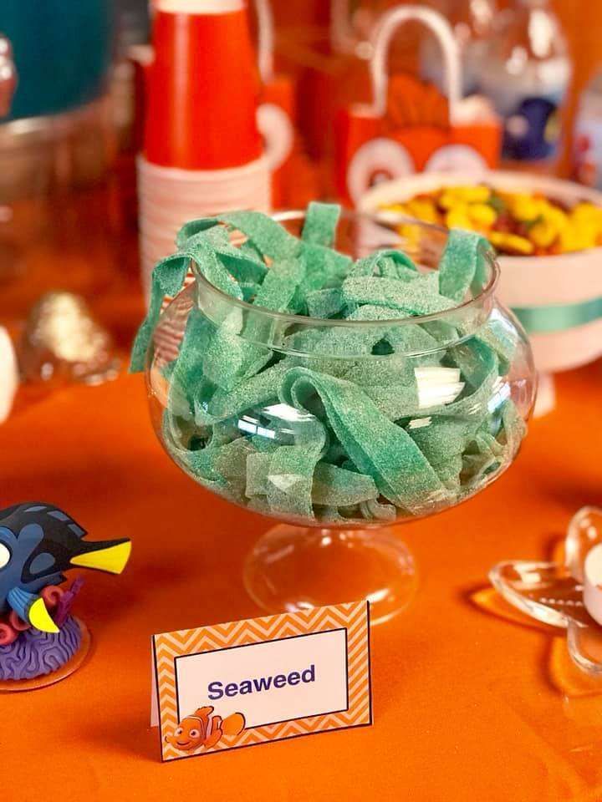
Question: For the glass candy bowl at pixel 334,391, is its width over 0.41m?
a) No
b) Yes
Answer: a) No

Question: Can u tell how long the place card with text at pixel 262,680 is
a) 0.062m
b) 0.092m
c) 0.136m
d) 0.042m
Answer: b) 0.092m

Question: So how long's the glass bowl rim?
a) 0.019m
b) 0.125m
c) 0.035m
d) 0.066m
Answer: b) 0.125m

